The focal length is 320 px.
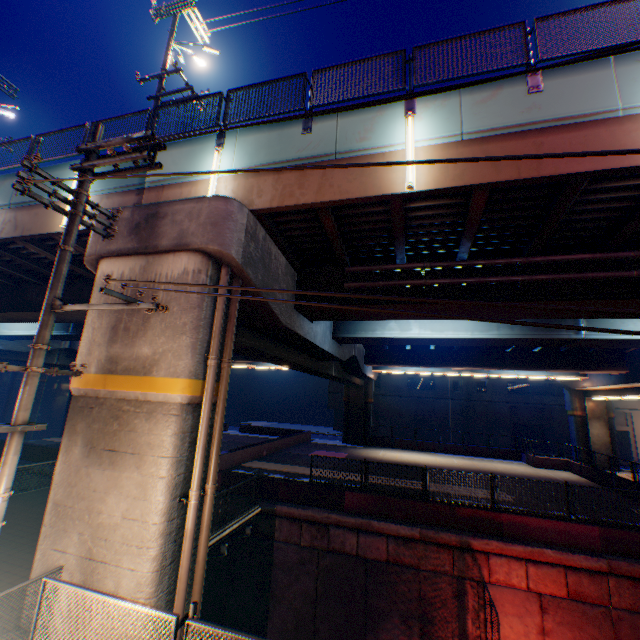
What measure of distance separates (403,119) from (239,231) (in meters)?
4.59

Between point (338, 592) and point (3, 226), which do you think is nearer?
point (3, 226)

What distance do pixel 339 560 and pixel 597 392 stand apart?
2752 cm

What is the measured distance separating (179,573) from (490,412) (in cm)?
4397

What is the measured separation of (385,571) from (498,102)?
51.2ft

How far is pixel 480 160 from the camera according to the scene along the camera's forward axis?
288 cm

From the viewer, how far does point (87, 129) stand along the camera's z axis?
10.4 m

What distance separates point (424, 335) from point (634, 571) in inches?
402

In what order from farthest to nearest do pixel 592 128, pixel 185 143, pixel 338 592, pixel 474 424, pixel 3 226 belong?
pixel 474 424, pixel 338 592, pixel 3 226, pixel 185 143, pixel 592 128

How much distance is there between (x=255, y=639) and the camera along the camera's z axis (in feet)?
11.5

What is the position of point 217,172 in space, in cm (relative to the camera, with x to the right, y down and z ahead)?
(-126, -182, 395)

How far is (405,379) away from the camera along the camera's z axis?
148 ft

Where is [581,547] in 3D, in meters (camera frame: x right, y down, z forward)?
(9.18, 7.99, 11.23)

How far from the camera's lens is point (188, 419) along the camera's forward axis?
6648mm

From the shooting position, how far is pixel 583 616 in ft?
35.0

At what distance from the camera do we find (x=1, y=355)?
25.4 m

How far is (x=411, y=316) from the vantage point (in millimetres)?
11242

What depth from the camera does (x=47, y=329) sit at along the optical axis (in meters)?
5.50

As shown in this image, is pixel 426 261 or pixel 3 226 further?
pixel 3 226

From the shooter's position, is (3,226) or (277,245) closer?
(277,245)

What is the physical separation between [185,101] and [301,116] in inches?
279

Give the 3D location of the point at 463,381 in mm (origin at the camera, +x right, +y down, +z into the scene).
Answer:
(20278, 8690, 45219)

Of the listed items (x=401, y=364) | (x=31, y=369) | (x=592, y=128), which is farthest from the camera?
(x=401, y=364)
